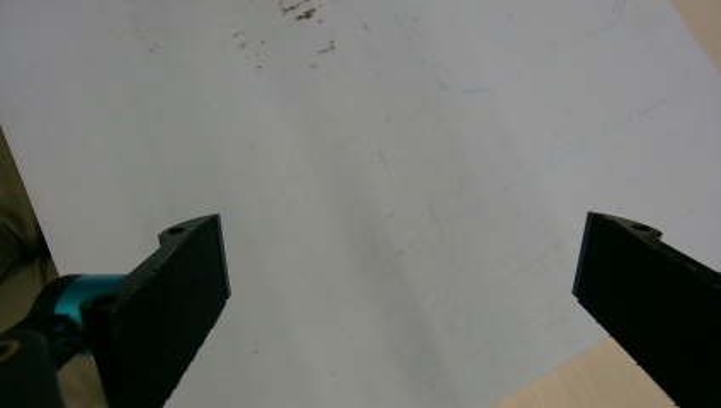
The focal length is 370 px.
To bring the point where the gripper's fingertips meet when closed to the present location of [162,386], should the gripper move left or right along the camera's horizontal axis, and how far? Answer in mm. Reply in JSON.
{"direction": "left", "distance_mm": 47}

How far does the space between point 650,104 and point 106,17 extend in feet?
1.39

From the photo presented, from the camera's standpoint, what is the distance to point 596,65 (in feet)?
0.93

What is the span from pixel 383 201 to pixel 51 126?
0.25 metres

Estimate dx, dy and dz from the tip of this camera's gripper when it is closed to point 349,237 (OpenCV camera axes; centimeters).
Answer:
(-1.6, 1.7, 14.8)

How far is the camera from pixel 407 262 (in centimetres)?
25.9

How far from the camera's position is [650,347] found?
75 mm

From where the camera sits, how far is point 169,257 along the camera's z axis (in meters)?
0.07

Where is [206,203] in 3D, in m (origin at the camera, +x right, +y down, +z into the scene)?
(-0.109, 0.000, 0.262)

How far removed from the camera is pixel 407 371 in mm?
248

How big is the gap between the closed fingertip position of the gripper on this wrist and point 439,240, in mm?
158

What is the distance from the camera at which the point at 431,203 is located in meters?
0.27

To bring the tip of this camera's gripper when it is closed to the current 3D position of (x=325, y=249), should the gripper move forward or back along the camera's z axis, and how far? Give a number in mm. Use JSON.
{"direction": "forward", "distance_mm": 147}

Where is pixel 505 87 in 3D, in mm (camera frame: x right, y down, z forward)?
(111, -88, 280)

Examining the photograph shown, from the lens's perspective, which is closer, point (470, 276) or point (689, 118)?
point (470, 276)

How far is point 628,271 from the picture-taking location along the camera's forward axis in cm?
8.0

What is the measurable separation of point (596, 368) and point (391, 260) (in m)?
0.17

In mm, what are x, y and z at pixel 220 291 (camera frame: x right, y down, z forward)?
(-37, 23, 96)

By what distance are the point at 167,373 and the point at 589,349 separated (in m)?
0.30

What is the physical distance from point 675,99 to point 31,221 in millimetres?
640

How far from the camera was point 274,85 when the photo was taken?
0.28 metres

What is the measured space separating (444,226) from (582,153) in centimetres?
11.9

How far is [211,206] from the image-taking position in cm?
26.2
